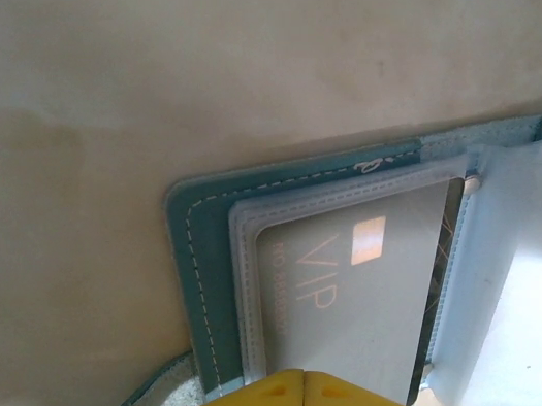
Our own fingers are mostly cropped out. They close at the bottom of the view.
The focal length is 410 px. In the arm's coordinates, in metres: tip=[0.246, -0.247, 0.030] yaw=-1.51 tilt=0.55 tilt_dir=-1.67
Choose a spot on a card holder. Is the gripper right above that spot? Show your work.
Card holder: pixel (199, 271)
Going straight down, the gripper lands at: (288, 369)
Offset right in the picture ~ -0.017 m
Offset up in the picture ~ 0.032 m
Picture right, in the arm's axes = (cos(yaw), sin(yaw)) = (cos(-1.51), sin(-1.51)) = (0.061, -0.998)
Picture up, in the arm's axes = (-sin(yaw), cos(yaw)) = (0.998, 0.061)
Move = offset right * picture right + offset up * picture up = -0.017 * (0.061, -0.998) + 0.032 * (0.998, 0.061) = (0.031, 0.019) m
Target = tip + move = (0.246, -0.247) + (0.031, 0.019) = (0.277, -0.228) m
Distance to move = sqrt(0.031**2 + 0.019**2) = 0.036 m
Lined up (within 0.02 m)? 0.036 >= 0.02, so no
